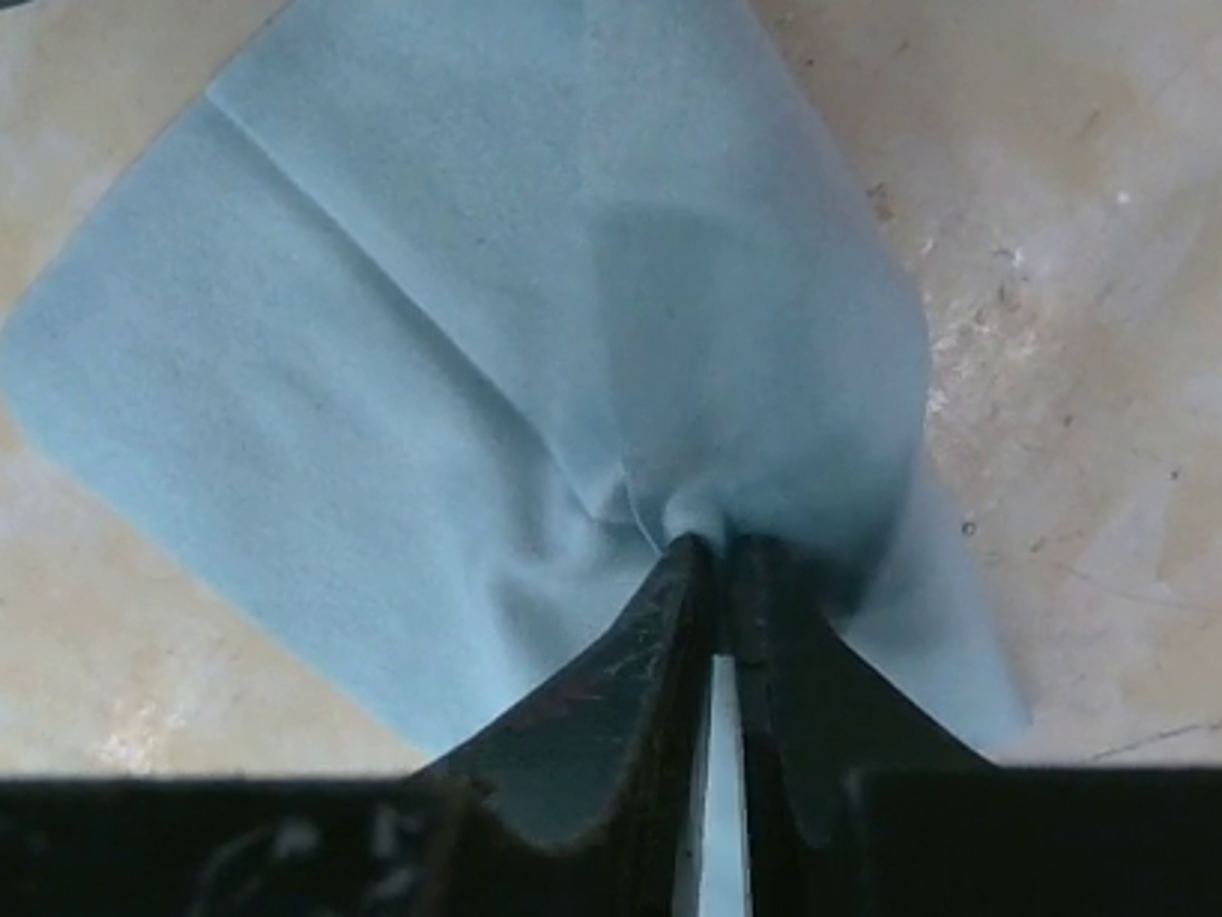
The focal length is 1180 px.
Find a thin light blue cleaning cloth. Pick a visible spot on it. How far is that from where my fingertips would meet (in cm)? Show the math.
Where the fingertips would meet: pixel (729, 560), depth ≈ 14.9 cm
Thin light blue cleaning cloth: pixel (503, 288), depth ≈ 14.1 cm
Forward = object depth - fingertip depth = 14.1 - 14.9 = -0.8 cm
Right of the fingertips ≈ -2.7 cm
Down from the fingertips ≈ -3.4 cm
Distance = √(forward² + right² + down²) = √((-0.8)² + (-2.7)² + (-3.4)²) = 4.4 cm
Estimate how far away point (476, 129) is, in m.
0.135
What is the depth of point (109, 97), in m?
0.133
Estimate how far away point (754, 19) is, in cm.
13.2
